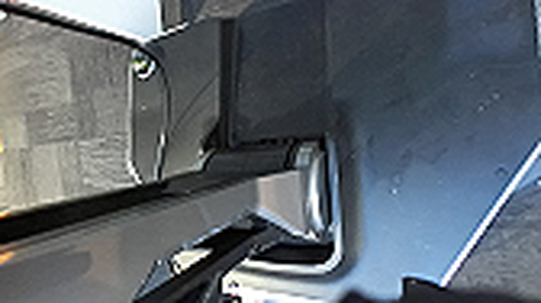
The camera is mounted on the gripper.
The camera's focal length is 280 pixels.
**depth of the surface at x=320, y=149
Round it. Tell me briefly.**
36 centimetres, roughly.

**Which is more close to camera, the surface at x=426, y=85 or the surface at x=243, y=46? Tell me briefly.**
the surface at x=426, y=85

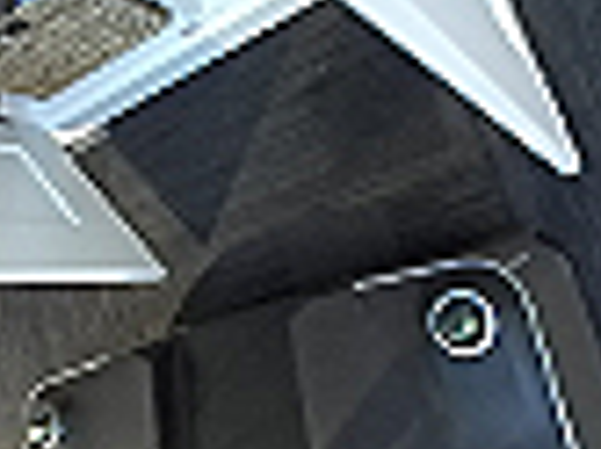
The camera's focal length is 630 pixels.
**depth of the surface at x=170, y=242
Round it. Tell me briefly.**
105 centimetres, roughly.

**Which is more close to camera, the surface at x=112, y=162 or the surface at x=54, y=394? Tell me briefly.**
the surface at x=54, y=394

